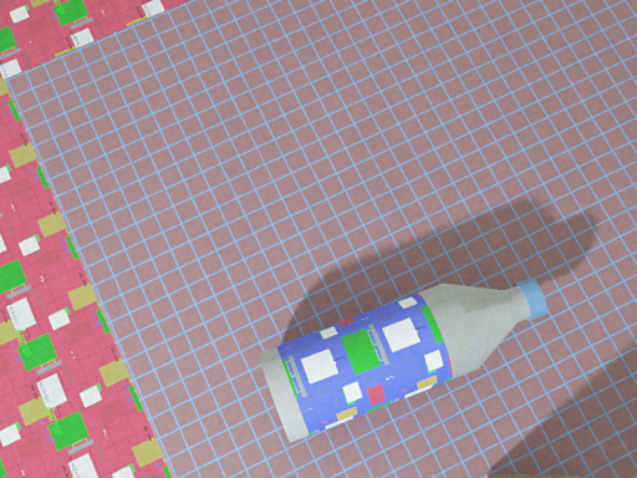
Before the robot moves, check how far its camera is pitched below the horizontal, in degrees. 75°
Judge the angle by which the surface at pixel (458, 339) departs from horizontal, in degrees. 20°
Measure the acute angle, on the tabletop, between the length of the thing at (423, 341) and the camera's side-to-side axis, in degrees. 21°
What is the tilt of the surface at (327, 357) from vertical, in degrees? 74°
